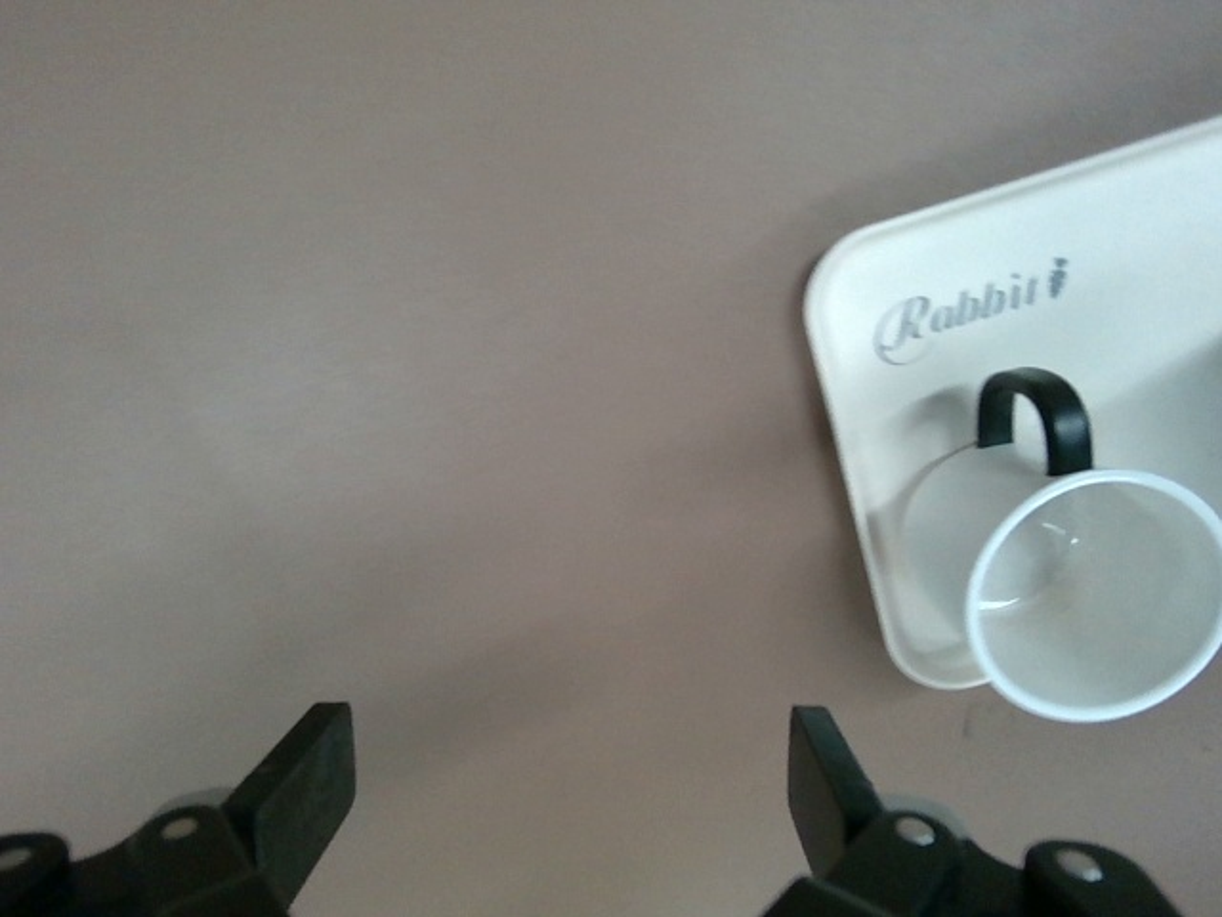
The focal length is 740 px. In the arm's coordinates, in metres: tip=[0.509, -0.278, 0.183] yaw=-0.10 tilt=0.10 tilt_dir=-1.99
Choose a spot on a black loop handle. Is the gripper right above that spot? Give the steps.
Black loop handle: at (1062, 411)
Where the gripper would land: (608, 524)
Error right in the picture ≈ 0.169 m
Error up in the picture ≈ 0.059 m
Picture right, in the arm's axes = (cos(yaw), sin(yaw)) = (cos(-0.10), sin(-0.10)) = (0.995, -0.100)
Picture up, in the arm's axes = (-sin(yaw), cos(yaw)) = (0.100, 0.995)
Move = error right × picture right + error up × picture up = 0.169 × (0.995, -0.100) + 0.059 × (0.100, 0.995) = (0.174, 0.042) m
Target = tip + move = (0.509, -0.278) + (0.174, 0.042) = (0.683, -0.236) m
Distance to move = √(0.174² + 0.042²) = 0.179 m
Lined up (within 0.02 m)? 0.179 ≥ 0.02, so no
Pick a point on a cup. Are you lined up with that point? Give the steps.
Cup: at (1075, 572)
Where the gripper would land: (608, 524)
Error right in the picture ≈ 0.219 m
Error up in the picture ≈ -0.024 m
Picture right, in the arm's axes = (cos(yaw), sin(yaw)) = (cos(-0.10), sin(-0.10)) = (0.995, -0.100)
Picture up, in the arm's axes = (-sin(yaw), cos(yaw)) = (0.100, 0.995)
Move = error right × picture right + error up × picture up = 0.219 × (0.995, -0.100) + (-0.024) × (0.100, 0.995) = (0.216, -0.046) m
Target = tip + move = (0.509, -0.278) + (0.216, -0.046) = (0.725, -0.324) m
Distance to move = √(0.216² + (-0.046)²) = 0.221 m
Lined up (within 0.02 m)? 0.221 ≥ 0.02, so no
